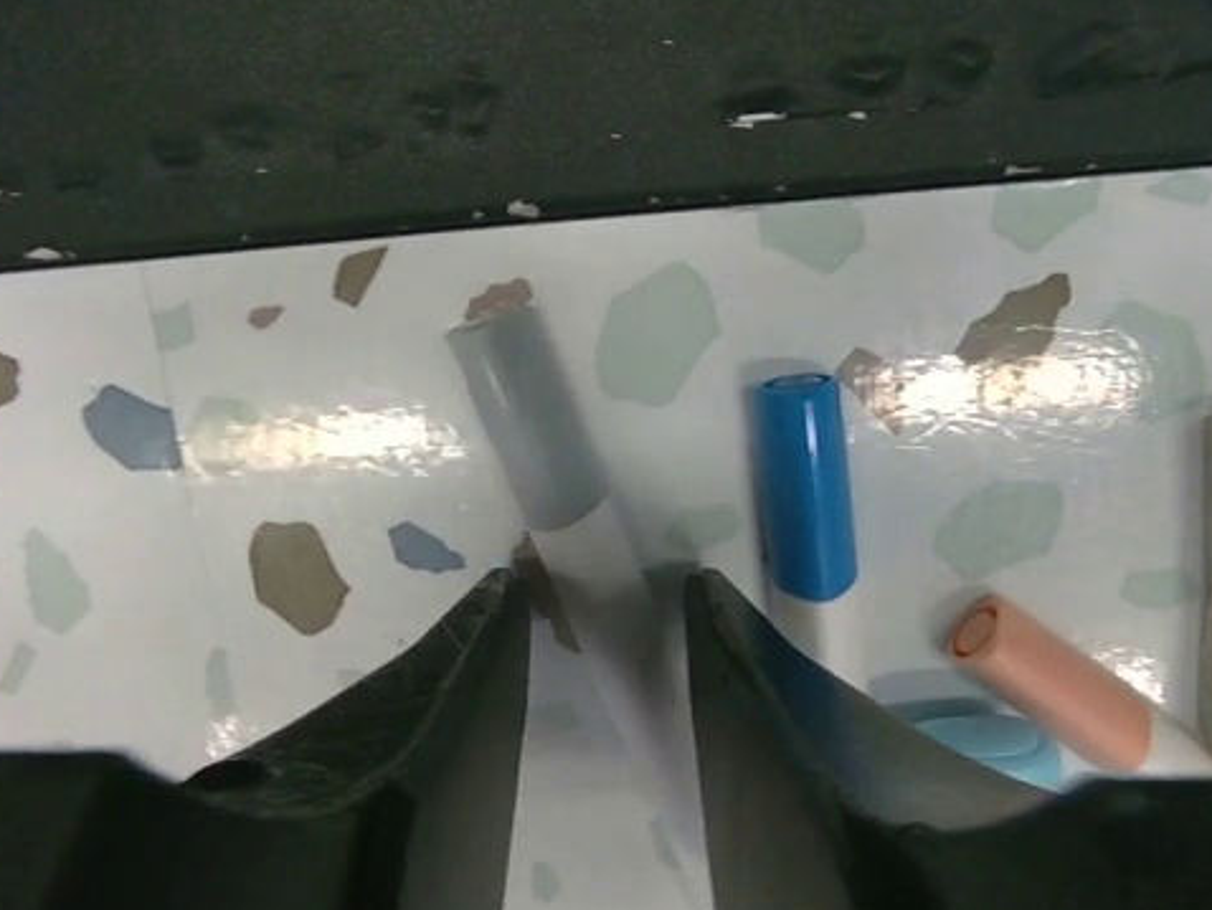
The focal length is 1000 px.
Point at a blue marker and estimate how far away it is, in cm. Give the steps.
Pixel: (807, 482)
Opposite edges: (767, 536), (853, 529)
Size in the image = √((853 − 767)² + (536 − 529)²) = 86 px
True size ≈ 1.2 cm
Distance = focal length × true size / size in the image = 1000 × 1.2 / 86 = 14.0 cm
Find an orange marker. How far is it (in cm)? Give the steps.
Pixel: (1048, 680)
Opposite edges: (1057, 740), (1108, 670)
Size in the image = √((1108 − 1057)² + (740 − 670)²) = 87 px
True size ≈ 1.3 cm
Distance = focal length × true size / size in the image = 1000 × 1.3 / 87 = 14.9 cm
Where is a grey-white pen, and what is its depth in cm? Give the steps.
Pixel: (526, 419)
Opposite edges: (579, 634), (656, 601)
Size in the image = √((656 − 579)² + (634 − 601)²) = 84 px
True size ≈ 1.3 cm
Distance = focal length × true size / size in the image = 1000 × 1.3 / 84 = 15.5 cm
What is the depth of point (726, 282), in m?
0.139
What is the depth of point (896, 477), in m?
0.146
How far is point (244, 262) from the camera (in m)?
0.140
